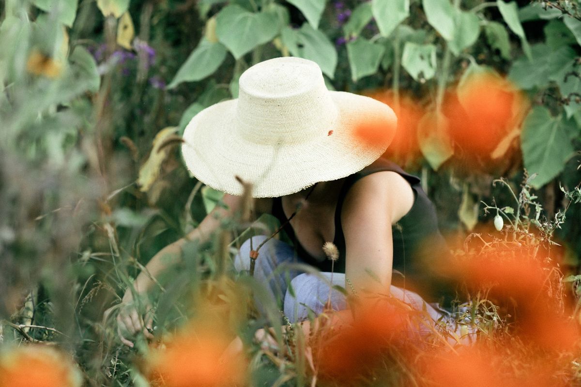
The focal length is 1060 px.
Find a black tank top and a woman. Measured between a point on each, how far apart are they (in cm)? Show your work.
Black tank top: pixel (405, 234), depth ≈ 221.1 cm
Woman: pixel (306, 187), depth ≈ 205.1 cm
Gap across the image ≈ 23.0 cm
Depth gap = 221.1 - 205.1 = 16.0 cm
Distance = sqrt(gap across the image^2 + depth gap^2) = sqrt(23.0^2 + 16.0^2) = 28.0 cm
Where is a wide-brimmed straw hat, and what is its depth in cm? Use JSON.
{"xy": [284, 131], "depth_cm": 202.6}
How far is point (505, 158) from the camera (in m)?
2.771
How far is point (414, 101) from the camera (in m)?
2.887
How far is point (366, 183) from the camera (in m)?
2.073
